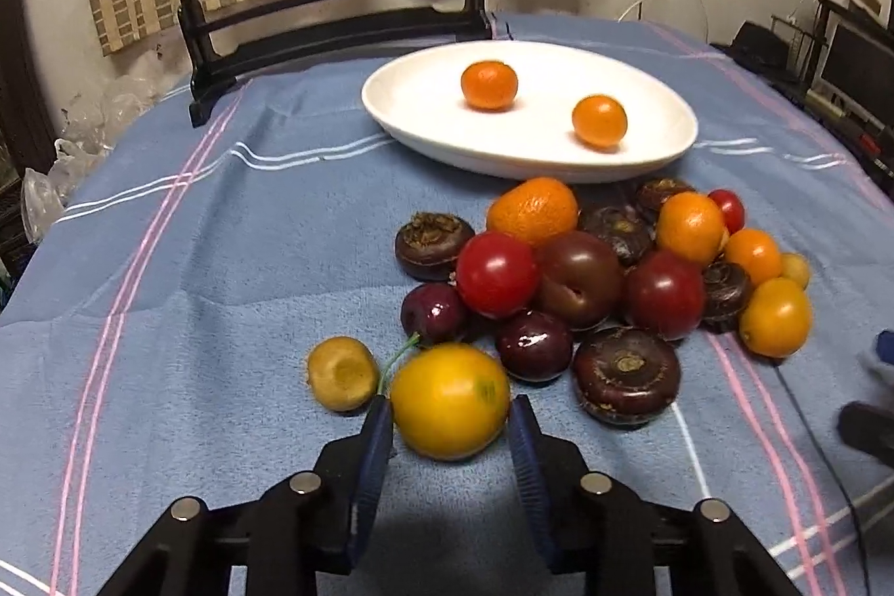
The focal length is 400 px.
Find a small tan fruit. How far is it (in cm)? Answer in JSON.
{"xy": [342, 373], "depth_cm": 13.7}
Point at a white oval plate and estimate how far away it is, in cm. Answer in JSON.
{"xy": [421, 94], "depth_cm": 30.9}
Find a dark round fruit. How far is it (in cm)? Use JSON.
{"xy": [626, 373], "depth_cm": 13.3}
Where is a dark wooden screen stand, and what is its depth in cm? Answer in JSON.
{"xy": [336, 28], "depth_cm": 38.0}
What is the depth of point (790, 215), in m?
0.22
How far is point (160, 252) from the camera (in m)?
0.21
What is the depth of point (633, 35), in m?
0.52
